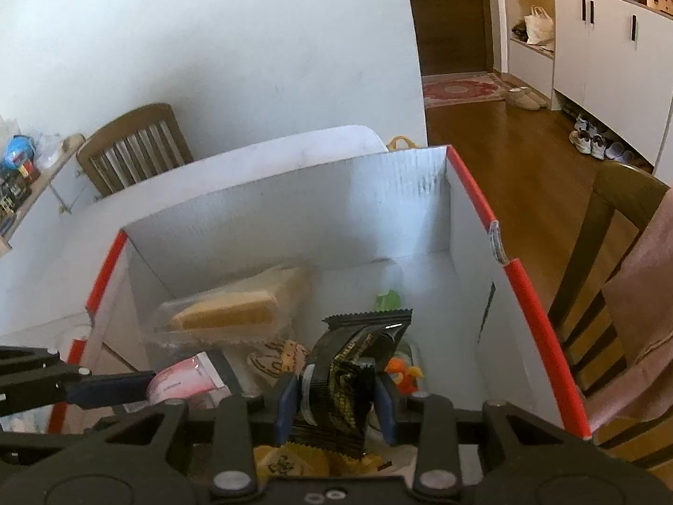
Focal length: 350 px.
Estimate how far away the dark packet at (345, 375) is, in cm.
15.0
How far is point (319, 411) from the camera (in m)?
0.128
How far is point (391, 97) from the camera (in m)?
1.075
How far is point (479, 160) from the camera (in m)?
1.567
